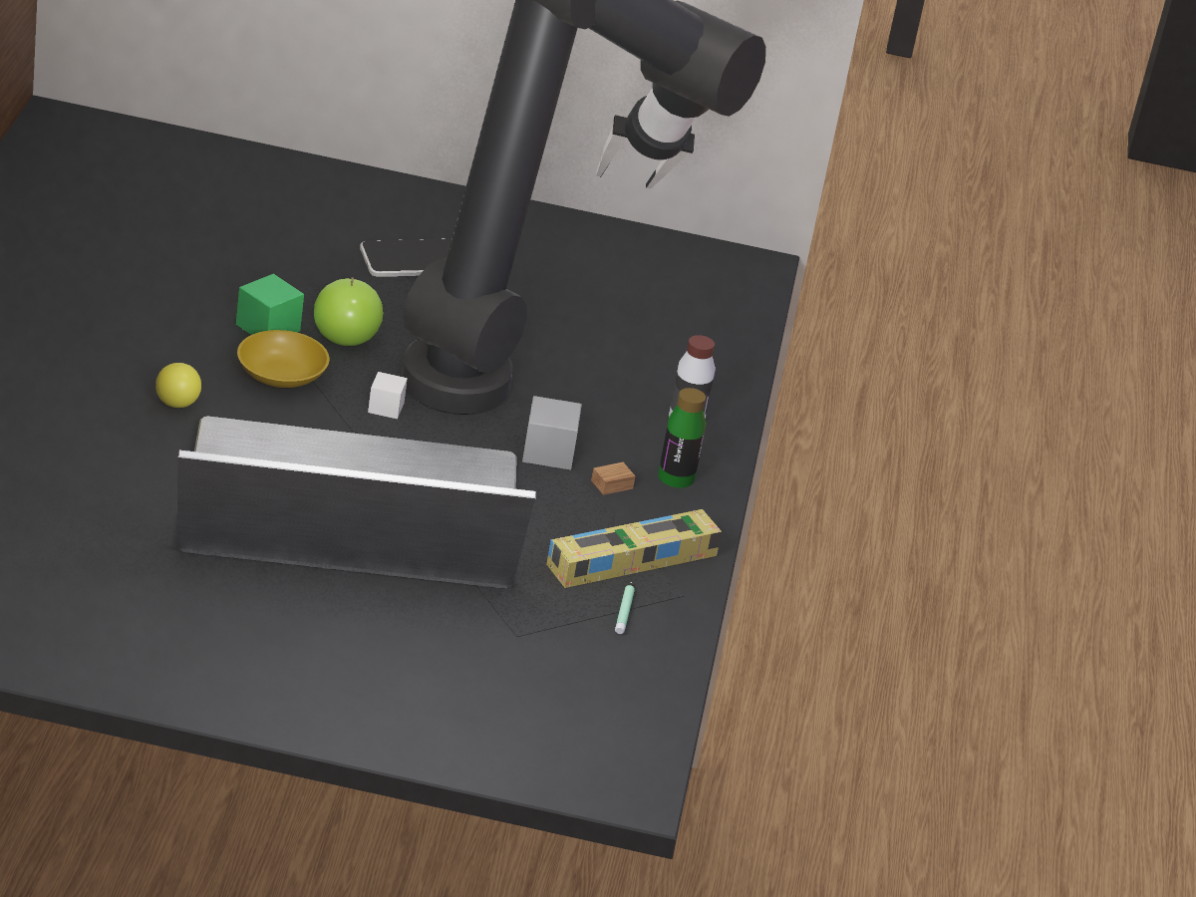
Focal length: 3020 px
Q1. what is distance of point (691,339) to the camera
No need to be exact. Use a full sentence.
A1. Relative to the camera, point (691,339) sits at a depth of 3.5 metres.

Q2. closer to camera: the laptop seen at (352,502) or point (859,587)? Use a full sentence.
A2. Between the laptop seen at (352,502) and point (859,587), the one closer to the camera is the laptop seen at (352,502).

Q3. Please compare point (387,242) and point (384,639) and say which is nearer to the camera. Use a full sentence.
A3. In the depth comparison of point (387,242) and point (384,639), the closer one is point (384,639).

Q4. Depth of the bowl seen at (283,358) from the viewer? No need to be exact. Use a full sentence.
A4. The image puts the bowl seen at (283,358) at a depth of 3.5 metres.

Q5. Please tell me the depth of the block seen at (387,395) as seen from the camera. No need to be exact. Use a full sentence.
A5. The range from the camera to the block seen at (387,395) is 3.4 metres.

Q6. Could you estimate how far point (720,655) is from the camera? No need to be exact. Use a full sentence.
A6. Point (720,655) sits 4.2 metres from the camera.

